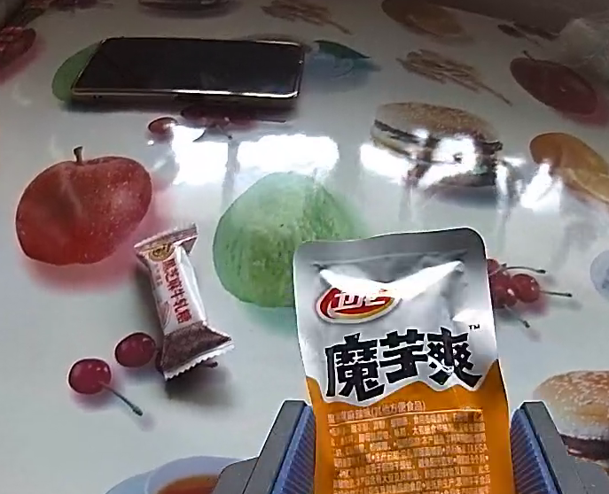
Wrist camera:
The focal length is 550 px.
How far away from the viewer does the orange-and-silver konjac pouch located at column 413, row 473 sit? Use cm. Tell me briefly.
Approximately 11.4 cm.
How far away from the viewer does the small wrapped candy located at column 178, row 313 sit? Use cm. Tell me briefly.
Approximately 23.4 cm.
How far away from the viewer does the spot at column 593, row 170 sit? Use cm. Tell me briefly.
Approximately 34.9 cm.
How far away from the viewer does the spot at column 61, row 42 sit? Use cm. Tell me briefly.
Approximately 39.6 cm.
